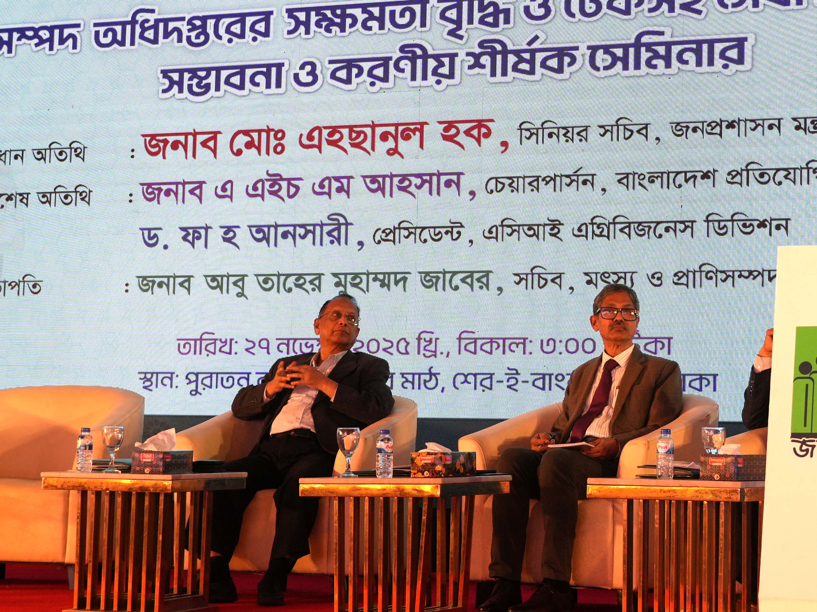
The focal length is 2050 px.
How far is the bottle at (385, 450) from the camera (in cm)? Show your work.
Opposite edges: (385, 428), (383, 478)
Actual size ≈ 16.4 cm
Apparent size = √((385 − 383)² + (478 − 428)²) = 50 px
Distance from the camera = focal length × actual size / apparent size = 2050 × 16.4 / 50 = 672.4 cm
